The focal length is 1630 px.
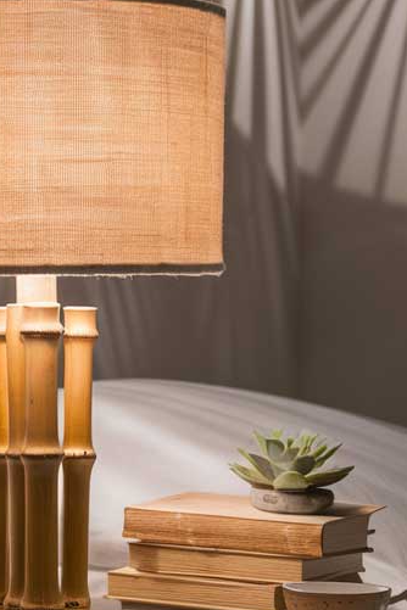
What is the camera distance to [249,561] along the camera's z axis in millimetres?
1193

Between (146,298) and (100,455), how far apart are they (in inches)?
30.4

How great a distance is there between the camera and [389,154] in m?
2.98

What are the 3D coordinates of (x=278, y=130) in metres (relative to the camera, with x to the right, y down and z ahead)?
(0.13, -0.30, 2.83)

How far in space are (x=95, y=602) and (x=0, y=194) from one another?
404 millimetres

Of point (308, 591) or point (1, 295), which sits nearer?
point (308, 591)

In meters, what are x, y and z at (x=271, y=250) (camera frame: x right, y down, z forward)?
(0.12, -0.09, 2.81)

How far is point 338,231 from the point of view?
3.02m

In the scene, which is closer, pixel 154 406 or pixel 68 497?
pixel 68 497

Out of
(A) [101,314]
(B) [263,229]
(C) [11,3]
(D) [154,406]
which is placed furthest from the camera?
(B) [263,229]

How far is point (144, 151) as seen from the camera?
108cm

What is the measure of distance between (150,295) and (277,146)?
727 millimetres

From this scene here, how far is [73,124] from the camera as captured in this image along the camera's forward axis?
1.06m

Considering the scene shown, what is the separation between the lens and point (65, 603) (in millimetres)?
1149

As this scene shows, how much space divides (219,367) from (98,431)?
1051 mm

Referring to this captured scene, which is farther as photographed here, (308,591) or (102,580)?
(102,580)

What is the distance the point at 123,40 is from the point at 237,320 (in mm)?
1541

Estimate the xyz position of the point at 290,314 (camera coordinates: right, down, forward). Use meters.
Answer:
(0.16, 0.02, 2.97)

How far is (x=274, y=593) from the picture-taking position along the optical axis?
3.87 feet

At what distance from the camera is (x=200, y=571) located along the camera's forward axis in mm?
1204

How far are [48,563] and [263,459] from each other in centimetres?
21

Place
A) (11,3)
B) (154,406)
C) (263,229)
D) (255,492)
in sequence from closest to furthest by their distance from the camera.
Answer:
1. (11,3)
2. (255,492)
3. (154,406)
4. (263,229)

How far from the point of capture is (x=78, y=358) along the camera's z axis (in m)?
1.17
